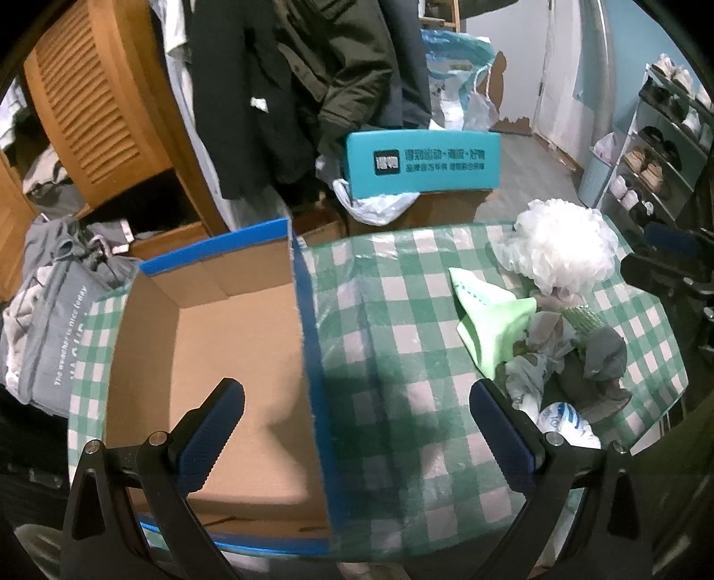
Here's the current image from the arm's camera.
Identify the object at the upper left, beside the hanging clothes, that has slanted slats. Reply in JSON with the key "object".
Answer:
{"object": "wooden louvered door"}
farther from camera: the empty blue cardboard box seen at (214, 348) or the spot at (568, 182)?
Answer:
the spot at (568, 182)
The spot at (196, 437) closer than the spot at (575, 258)?
Answer:
yes
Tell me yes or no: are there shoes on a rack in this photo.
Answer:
Yes, there are.
distance the empty blue cardboard box seen at (214, 348) and the puff seen at (562, 246)
Answer:
46cm
At what distance from the camera does the puff seen at (562, 246) appear?
Answer:
25cm
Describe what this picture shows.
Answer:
A robot or gripper camera looks down at a table with a green and white checked cover, holding an open cardboard box on the left and a pile of cloths and a white mesh puff on the right, with hanging clothes and a shoe rack around it.
